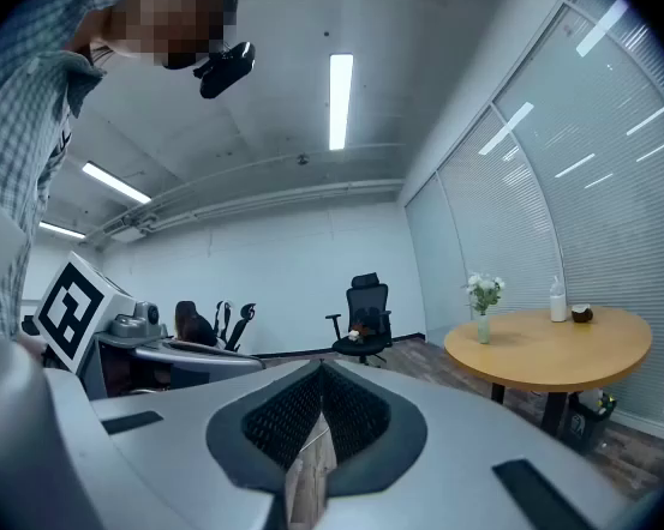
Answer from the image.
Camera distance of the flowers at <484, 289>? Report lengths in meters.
about 0.64m

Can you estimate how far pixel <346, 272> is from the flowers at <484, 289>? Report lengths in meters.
about 2.44m

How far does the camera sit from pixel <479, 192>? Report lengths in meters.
about 1.40m

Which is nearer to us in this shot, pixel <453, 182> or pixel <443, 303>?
pixel <453, 182>

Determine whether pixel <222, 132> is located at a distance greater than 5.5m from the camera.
no

